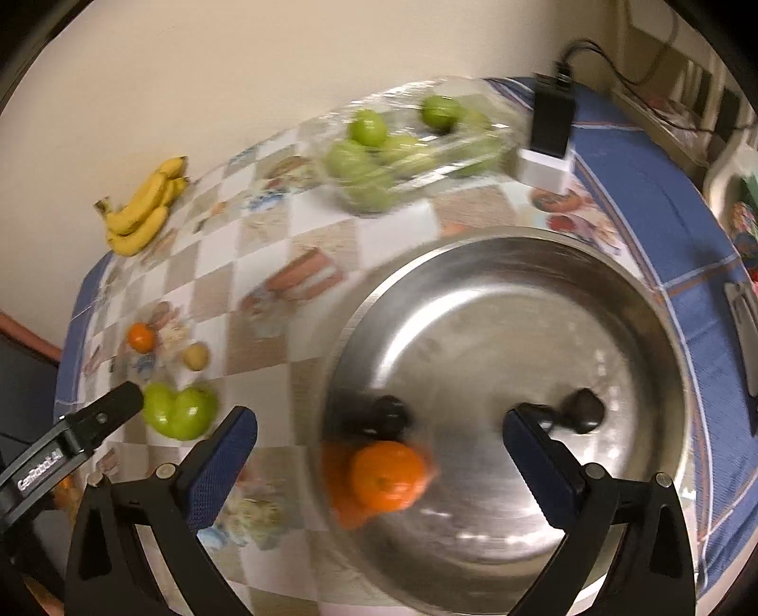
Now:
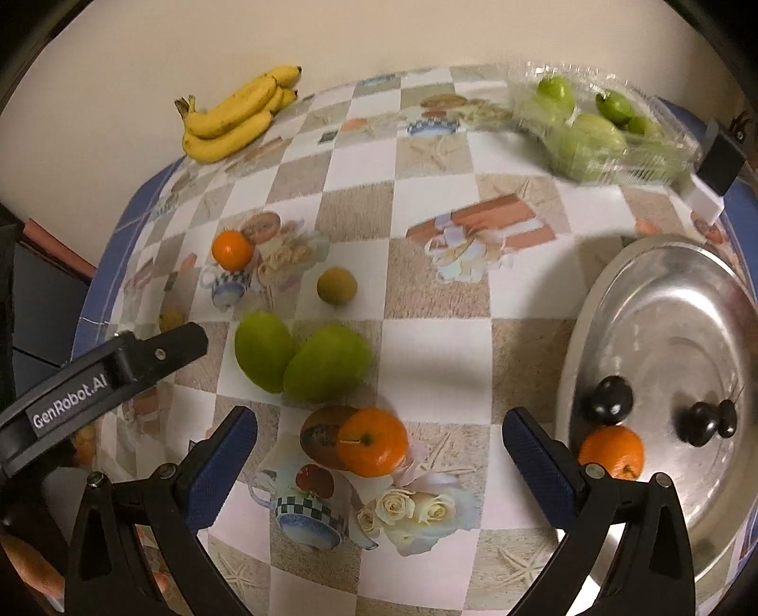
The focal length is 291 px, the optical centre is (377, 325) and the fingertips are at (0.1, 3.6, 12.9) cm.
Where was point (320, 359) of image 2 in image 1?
[181, 412]
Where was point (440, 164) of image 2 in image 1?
[266, 236]
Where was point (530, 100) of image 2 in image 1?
[330, 152]
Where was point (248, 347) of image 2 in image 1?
[149, 409]
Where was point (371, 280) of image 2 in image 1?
[218, 348]
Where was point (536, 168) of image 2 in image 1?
[342, 214]
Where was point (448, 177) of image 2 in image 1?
[270, 247]
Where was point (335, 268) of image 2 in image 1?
[197, 343]
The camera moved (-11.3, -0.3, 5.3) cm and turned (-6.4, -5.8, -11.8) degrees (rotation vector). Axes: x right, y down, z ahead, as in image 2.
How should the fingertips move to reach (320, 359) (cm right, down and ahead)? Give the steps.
Same point in image 1: (181, 412)
Lens distortion: too large to triangulate
Depth by eye ≈ 15.0 cm
Right of the camera = (x - centre x) × depth / focal length = (320 - 377) × 15.0 / 291 = -2.9 cm
Down from the camera = (y - centre y) × depth / focal length = (359 - 325) × 15.0 / 291 = 1.8 cm
From the fingertips = (right, down, depth) - fingertips = (-2.9, 1.8, 15.0) - (0.1, 3.6, 12.9) = (-3.0, -1.8, 2.1) cm
Between the fingers? no
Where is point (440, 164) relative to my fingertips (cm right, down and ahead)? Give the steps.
Same point in image 1: (266, 236)
Lens distortion: too large to triangulate
Depth by eye ≈ 21.1 cm
Right of the camera ≈ 5.2 cm
Down from the camera ≈ -13.4 cm
From the fingertips = (right, down, depth) - fingertips = (5.2, -13.4, 21.1) - (0.1, 3.6, 12.9) = (5.1, -17.0, 8.2) cm
Between the fingers? no
